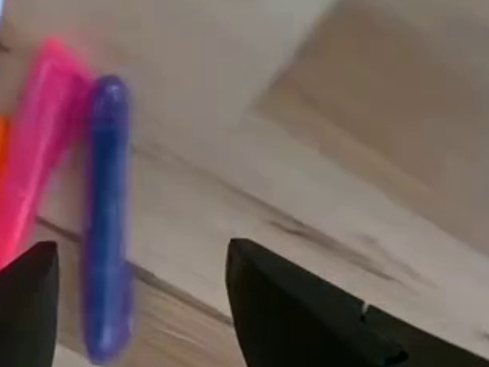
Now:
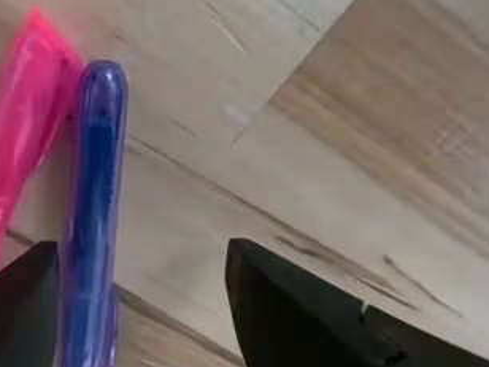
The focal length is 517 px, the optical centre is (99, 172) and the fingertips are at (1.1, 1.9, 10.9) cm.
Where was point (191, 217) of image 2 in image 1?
[192, 203]
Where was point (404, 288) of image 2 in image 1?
[384, 263]
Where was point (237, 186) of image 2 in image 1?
[231, 177]
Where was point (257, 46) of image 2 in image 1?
[241, 57]
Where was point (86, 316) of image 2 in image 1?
[105, 287]
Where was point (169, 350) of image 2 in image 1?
[180, 319]
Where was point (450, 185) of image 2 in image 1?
[420, 175]
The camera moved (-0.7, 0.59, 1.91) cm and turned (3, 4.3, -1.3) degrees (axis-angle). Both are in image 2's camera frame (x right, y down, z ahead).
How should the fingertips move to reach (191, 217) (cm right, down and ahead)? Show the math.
Same point in image 1: (192, 203)
Lens distortion: small
With the camera's turn undone = (192, 203) rotated by (-3, -4.3, 1.3) degrees = (152, 231)
Shift in x = 152 - 191 = -39 px
Pixels from centre = 152 - 99 = 53 px
Depth = (focal length * move right - pixels from centre * move ahead) / shift = (517 * (-0.7) - 53 * 1.91) / (-39) = (-361.9 - 101.23) / (-39) = -463.13 / (-39) = 11.9 cm
Right of the camera = (x - centre x) * depth / focal length = (191 - 99) * 11.9 / 517 = 2.1 cm
Down from the camera = (y - centre y) * depth / focal length = (217 - 172) * 11.9 / 517 = 1.0 cm
From the fingertips = (right, down, depth) - fingertips = (2.1, 1.0, 11.9) - (1.1, 1.9, 10.9) = (1.0, -0.9, 1.0) cm
Between the fingers? maybe
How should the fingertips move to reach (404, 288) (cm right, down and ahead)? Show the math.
Same point in image 1: (384, 263)
Lens distortion: small
With the camera's turn undone = (384, 263) rotated by (-3, -4.3, 1.3) degrees = (336, 293)
Shift in x = 336 - 404 = -68 px
Pixels from centre = 336 - 99 = 237 px
Depth = (focal length * move right - pixels from centre * move ahead) / shift = (517 * (-0.7) - 237 * 1.91) / (-68) = (-361.9 - 452.67) / (-68) = -814.57 / (-68) = 12.0 cm
Right of the camera = (x - centre x) * depth / focal length = (404 - 99) * 12.0 / 517 = 7.1 cm
Down from the camera = (y - centre y) * depth / focal length = (288 - 172) * 12.0 / 517 = 2.7 cm
From the fingertips = (right, down, depth) - fingertips = (7.1, 2.7, 12.0) - (1.1, 1.9, 10.9) = (6.0, 0.8, 1.1) cm
Between the fingers? no
